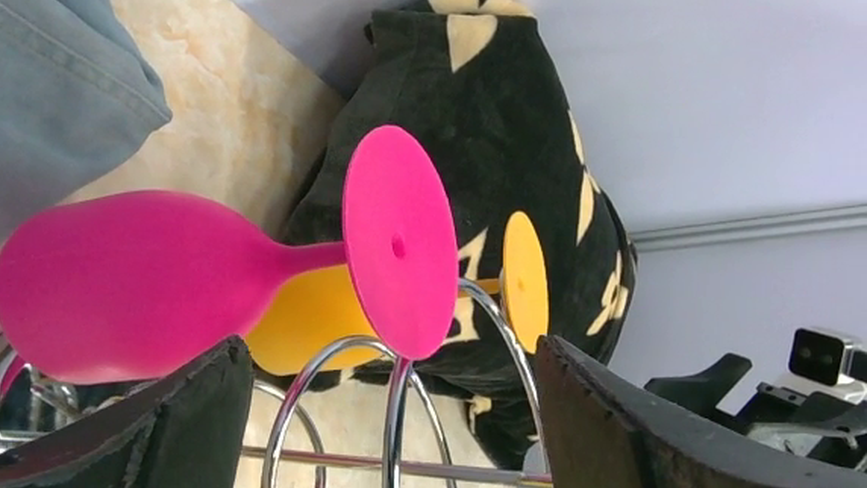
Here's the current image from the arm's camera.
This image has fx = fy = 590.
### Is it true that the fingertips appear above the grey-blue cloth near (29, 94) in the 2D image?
no

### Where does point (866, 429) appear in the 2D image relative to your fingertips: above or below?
below

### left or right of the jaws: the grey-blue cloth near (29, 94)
left

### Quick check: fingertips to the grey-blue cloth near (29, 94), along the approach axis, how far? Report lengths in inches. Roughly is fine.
7

